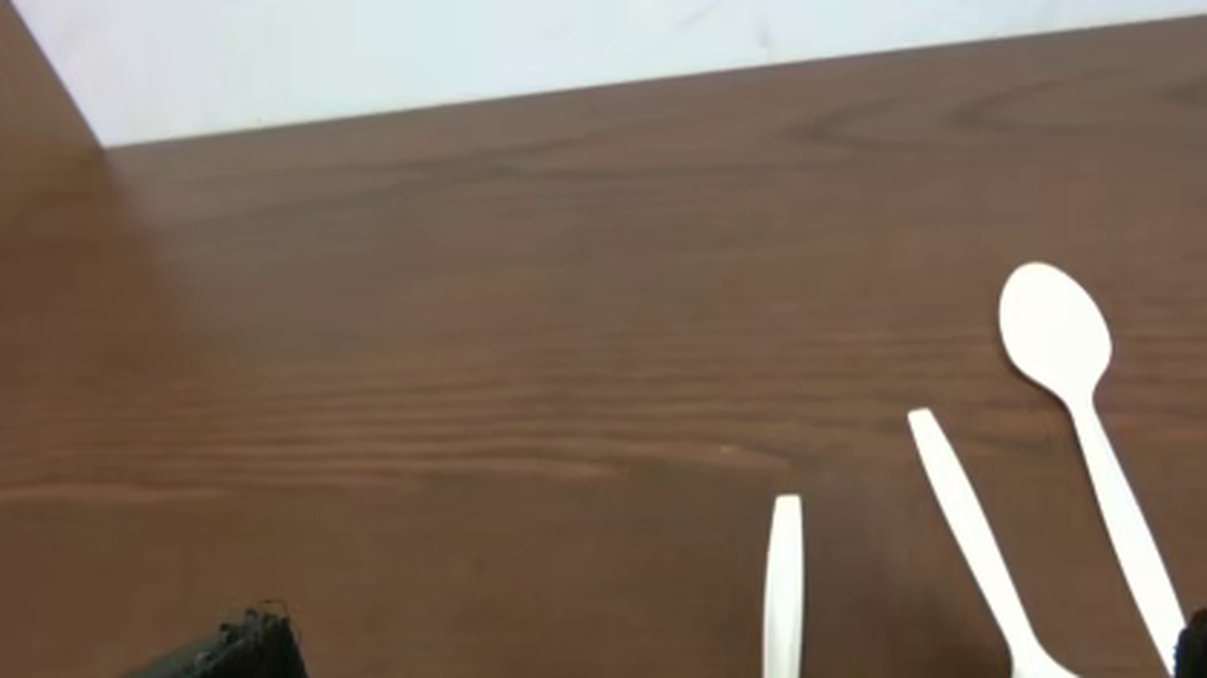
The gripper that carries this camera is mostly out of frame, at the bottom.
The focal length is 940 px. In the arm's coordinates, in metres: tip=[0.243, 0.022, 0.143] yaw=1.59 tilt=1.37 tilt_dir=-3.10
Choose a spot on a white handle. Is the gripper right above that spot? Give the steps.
White handle: pixel (1127, 530)
Spot straight below the gripper: below the picture
Error right in the picture ≈ 0.102 m
Error up in the picture ≈ 0.134 m
Picture right, in the arm's axes = (cos(yaw), sin(yaw)) = (cos(1.59), sin(1.59)) = (-0.019, 1.000)
Picture up, in the arm's axes = (-sin(yaw), cos(yaw)) = (-1.000, -0.019)
Move = error right * picture right + error up * picture up = 0.102 * (-0.019, 1.000) + 0.134 * (-1.000, -0.019) = (-0.136, 0.099) m
New position = tip + move = (0.243, 0.022) + (-0.136, 0.099) = (0.107, 0.121) m
Distance to move = sqrt((-0.136)^2 + 0.099^2) = 0.168 m
Lined up (within 0.02 m)? 0.168 >= 0.02, so no
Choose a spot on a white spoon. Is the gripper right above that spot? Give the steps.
White spoon: pixel (1056, 337)
Spot straight below the gripper: below the picture
Error right in the picture ≈ 0.102 m
Error up in the picture ≈ 0.221 m
Picture right, in the arm's axes = (cos(yaw), sin(yaw)) = (cos(1.59), sin(1.59)) = (-0.019, 1.000)
Picture up, in the arm's axes = (-sin(yaw), cos(yaw)) = (-1.000, -0.019)
Move = error right * picture right + error up * picture up = 0.102 * (-0.019, 1.000) + 0.221 * (-1.000, -0.019) = (-0.223, 0.098) m
New position = tip + move = (0.243, 0.022) + (-0.223, 0.098) = (0.020, 0.120) m
Distance to move = sqrt((-0.223)^2 + 0.098^2) = 0.244 m
Lined up (within 0.02 m)? 0.244 >= 0.02, so no
